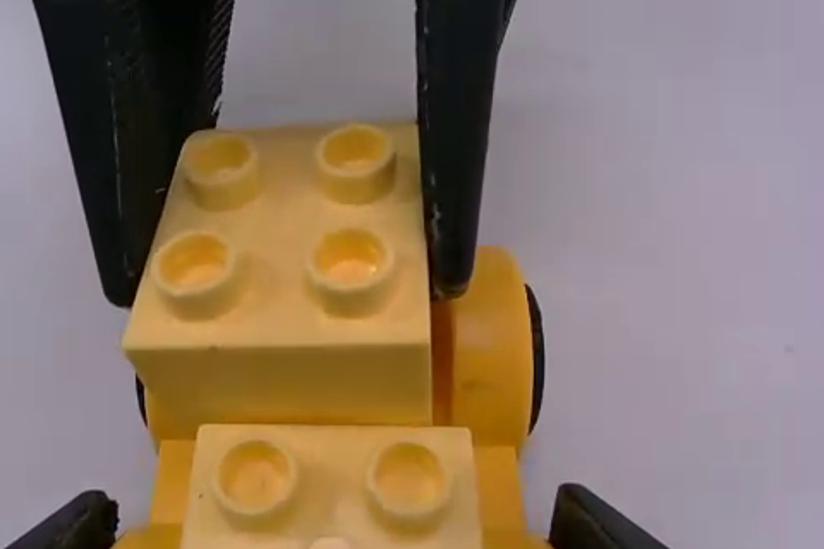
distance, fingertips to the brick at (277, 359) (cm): 3.5
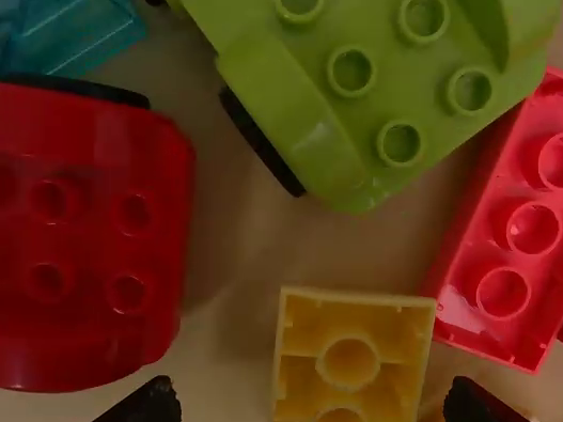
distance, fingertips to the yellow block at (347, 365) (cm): 1.3
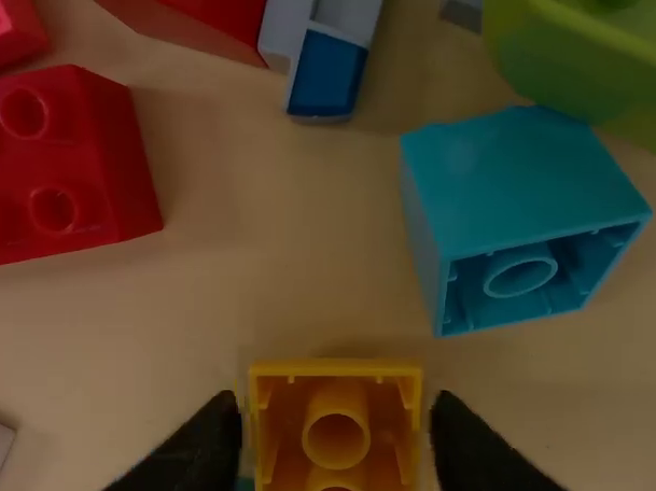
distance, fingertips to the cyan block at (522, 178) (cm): 6.3
